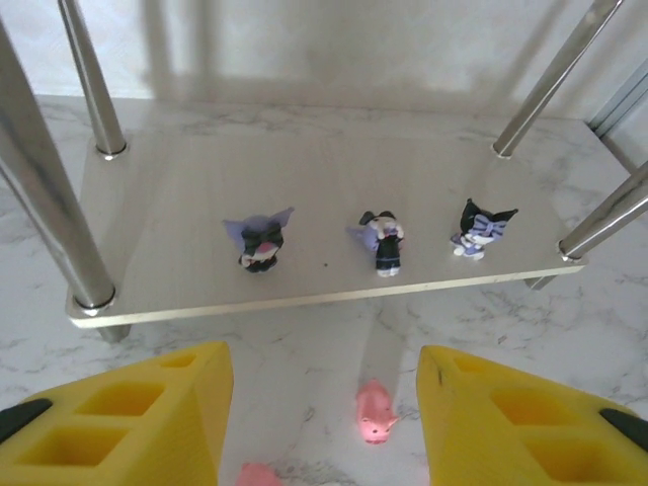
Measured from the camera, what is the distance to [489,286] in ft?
1.519

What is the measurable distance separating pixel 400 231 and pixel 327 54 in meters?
0.312

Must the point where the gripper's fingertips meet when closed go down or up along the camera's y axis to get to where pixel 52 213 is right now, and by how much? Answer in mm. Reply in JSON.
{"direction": "up", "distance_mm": 44}

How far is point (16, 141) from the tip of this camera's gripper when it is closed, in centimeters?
16.6

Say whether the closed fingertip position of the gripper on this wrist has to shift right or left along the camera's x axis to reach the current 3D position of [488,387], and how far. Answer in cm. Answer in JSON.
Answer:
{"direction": "right", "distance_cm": 2.9}

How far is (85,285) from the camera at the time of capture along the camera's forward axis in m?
0.261

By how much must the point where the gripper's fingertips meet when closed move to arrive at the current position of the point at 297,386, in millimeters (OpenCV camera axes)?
(-23, 98, 253)

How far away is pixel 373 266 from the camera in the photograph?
36.1 cm

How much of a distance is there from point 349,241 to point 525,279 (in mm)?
249

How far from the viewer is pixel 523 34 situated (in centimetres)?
57.5

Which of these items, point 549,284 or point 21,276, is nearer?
point 21,276

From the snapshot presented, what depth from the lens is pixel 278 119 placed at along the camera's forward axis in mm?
559

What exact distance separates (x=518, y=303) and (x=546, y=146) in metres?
0.356

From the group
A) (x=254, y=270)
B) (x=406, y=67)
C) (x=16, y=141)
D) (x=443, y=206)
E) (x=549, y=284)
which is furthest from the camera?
(x=406, y=67)

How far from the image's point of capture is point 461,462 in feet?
0.219

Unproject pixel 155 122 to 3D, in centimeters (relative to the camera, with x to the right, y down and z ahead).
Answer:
(-21.4, -15.3, 50.4)

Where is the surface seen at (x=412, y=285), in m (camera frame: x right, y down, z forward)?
(0.081, 0.040, 0.359)

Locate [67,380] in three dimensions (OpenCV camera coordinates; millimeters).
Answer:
(-203, 110, 312)

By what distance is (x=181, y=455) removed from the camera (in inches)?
2.57

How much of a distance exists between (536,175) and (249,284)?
51.0cm

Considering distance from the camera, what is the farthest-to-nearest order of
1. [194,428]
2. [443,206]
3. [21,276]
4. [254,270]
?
1. [443,206]
2. [21,276]
3. [254,270]
4. [194,428]

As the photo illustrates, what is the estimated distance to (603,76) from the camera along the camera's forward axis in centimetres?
68.5

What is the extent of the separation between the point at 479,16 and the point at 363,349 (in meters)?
0.470

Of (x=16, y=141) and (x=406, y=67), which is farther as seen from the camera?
(x=406, y=67)

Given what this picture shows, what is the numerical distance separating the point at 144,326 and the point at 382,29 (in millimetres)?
459

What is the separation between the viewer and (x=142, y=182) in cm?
36.2

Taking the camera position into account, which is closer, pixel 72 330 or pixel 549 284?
pixel 72 330
